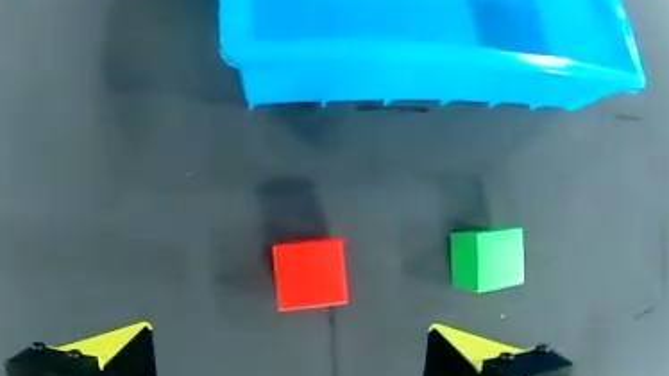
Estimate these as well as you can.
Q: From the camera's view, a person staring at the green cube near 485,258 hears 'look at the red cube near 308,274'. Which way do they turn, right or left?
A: left
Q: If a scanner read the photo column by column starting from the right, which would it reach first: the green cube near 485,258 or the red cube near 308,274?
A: the green cube
